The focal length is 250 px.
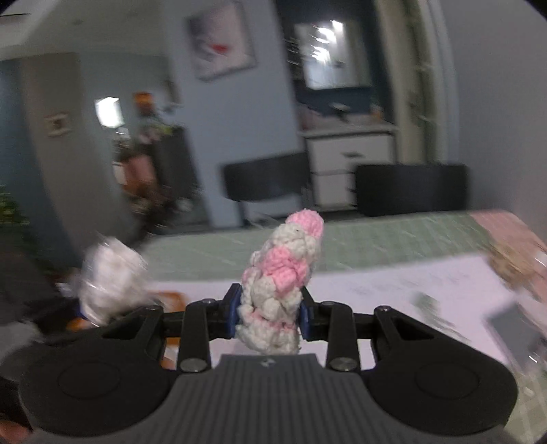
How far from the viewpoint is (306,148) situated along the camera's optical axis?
1954 mm

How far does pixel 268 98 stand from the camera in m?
1.716

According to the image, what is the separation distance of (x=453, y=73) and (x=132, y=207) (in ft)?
10.208

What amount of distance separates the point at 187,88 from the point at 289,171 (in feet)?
4.415

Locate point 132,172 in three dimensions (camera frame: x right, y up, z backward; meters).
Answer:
(-1.635, 0.673, -2.676)

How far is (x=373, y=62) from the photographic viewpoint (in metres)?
1.841

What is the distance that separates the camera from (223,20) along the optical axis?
1420mm

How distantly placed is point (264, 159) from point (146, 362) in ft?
3.381

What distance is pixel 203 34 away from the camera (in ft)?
4.898

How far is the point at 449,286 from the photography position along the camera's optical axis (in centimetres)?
41.5

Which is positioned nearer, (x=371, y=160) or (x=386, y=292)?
(x=386, y=292)

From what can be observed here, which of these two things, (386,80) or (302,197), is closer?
(302,197)

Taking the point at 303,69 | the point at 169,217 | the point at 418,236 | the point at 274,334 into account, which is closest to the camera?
the point at 274,334

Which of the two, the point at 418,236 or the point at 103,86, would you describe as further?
the point at 103,86

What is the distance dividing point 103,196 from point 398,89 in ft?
9.375

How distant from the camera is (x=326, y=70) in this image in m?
1.969

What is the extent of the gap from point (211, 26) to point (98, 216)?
204.3 centimetres

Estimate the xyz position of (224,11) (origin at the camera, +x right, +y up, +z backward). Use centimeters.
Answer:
(-34.3, 162.5, -137.7)

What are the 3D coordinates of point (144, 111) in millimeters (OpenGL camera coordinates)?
(-1681, 1569, -2865)

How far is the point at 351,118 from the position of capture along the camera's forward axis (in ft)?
7.045

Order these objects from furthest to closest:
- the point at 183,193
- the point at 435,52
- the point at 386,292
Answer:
the point at 183,193 > the point at 435,52 > the point at 386,292

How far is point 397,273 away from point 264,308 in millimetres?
471

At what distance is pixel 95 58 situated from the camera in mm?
1869
